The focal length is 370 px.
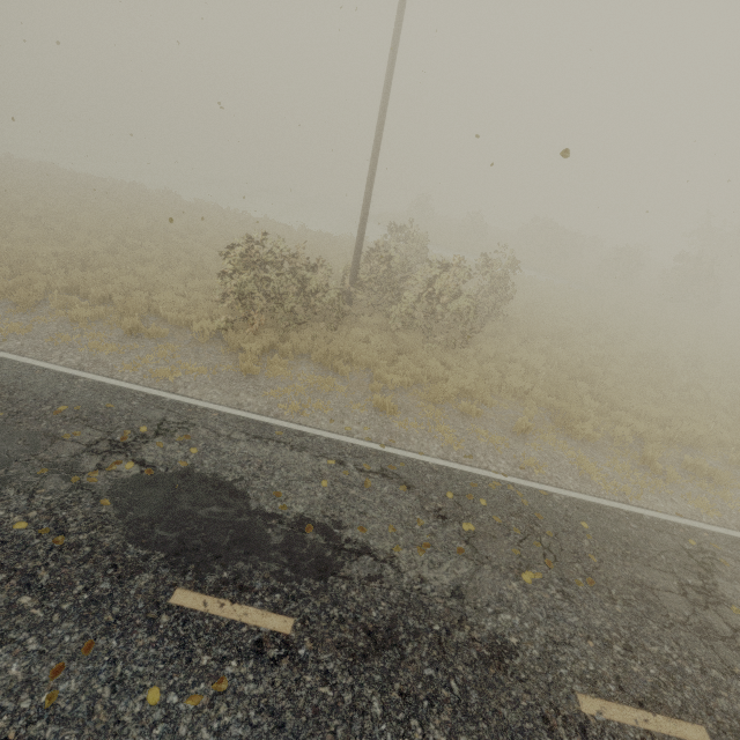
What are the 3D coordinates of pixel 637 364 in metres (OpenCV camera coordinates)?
(10.38, -0.20, 14.34)

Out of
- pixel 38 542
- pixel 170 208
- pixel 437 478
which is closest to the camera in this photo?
pixel 38 542

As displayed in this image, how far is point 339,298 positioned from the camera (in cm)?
1154

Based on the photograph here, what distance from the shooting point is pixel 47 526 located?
16.2 ft

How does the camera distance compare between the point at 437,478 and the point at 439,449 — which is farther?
the point at 439,449

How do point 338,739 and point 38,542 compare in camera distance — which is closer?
point 338,739

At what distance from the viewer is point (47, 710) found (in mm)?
3504

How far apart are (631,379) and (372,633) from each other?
13.0 meters

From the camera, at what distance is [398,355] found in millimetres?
11859

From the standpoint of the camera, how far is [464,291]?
12367 mm

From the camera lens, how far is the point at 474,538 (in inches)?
238

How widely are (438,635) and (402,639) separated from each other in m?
0.48

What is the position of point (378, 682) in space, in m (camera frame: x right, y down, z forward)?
(0.10, 3.50, 4.14)

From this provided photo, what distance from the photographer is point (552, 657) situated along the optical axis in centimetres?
470

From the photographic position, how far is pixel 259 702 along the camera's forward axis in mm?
3822

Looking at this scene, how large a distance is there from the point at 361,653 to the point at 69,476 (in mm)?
4947

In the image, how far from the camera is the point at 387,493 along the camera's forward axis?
258 inches

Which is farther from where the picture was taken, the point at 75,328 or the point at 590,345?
the point at 590,345

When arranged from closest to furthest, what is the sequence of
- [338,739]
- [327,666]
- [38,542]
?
1. [338,739]
2. [327,666]
3. [38,542]

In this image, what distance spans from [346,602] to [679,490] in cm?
823

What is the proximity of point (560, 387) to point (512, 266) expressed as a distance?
18.3 ft

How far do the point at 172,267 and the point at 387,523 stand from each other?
41.5 feet
